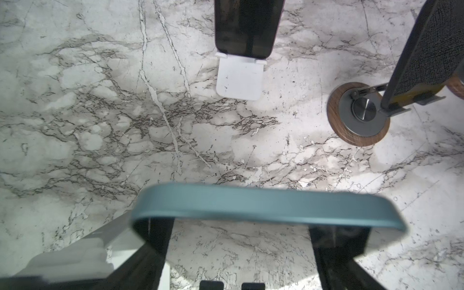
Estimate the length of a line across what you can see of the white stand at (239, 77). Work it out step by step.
Real size: about 6.5 cm
Edges: (218, 74), (262, 81)
Apparent size = sqrt((262 - 218)^2 + (81 - 74)^2) = 45 px
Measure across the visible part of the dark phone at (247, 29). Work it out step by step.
Real size: about 6.9 cm
Edges: (215, 29), (276, 29)
Apparent size = 276 - 215 = 61 px
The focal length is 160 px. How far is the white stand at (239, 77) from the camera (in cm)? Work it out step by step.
Depth = focal length * real size / apparent size = 160 * 6.5 / 45 = 23.1 cm
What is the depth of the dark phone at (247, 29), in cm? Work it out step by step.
Depth = focal length * real size / apparent size = 160 * 6.9 / 61 = 18.1 cm
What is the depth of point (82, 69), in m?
0.23
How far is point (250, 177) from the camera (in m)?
0.22
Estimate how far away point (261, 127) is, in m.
0.23
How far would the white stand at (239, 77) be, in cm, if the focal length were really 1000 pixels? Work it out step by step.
Depth = focal length * real size / apparent size = 1000 * 6.5 / 45 = 144.4 cm
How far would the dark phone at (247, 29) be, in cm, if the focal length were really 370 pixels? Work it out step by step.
Depth = focal length * real size / apparent size = 370 * 6.9 / 61 = 41.9 cm
